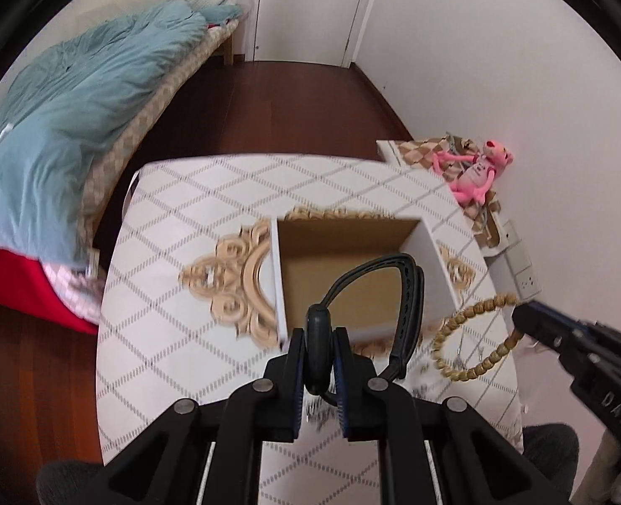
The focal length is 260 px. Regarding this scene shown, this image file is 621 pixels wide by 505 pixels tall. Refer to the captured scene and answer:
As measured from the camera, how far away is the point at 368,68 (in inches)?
64.05

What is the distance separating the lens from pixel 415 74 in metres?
1.08

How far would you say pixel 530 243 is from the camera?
0.58 meters

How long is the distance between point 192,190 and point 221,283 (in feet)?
0.53

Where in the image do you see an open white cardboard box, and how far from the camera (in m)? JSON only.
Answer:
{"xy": [434, 255], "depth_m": 0.266}

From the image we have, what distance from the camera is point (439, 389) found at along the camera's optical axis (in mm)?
250

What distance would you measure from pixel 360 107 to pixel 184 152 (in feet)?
3.71

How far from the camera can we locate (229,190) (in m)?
0.35

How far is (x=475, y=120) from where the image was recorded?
755 mm

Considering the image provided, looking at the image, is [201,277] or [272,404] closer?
[272,404]

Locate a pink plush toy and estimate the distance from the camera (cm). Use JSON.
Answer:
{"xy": [478, 172], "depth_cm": 70.0}

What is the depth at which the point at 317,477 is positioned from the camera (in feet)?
0.61

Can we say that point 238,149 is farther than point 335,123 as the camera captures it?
No

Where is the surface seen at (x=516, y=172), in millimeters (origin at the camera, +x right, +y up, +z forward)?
(673, 280, 617)

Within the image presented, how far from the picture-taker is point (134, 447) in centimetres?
4.2

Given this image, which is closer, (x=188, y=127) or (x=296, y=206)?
(x=296, y=206)

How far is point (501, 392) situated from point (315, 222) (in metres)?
0.35

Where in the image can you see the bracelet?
(469, 330)

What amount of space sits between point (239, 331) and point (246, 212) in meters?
0.16

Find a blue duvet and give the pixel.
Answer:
[64,121]

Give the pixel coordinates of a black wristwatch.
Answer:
(407, 297)

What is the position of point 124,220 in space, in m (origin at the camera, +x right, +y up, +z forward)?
(-0.272, 0.051, 0.302)
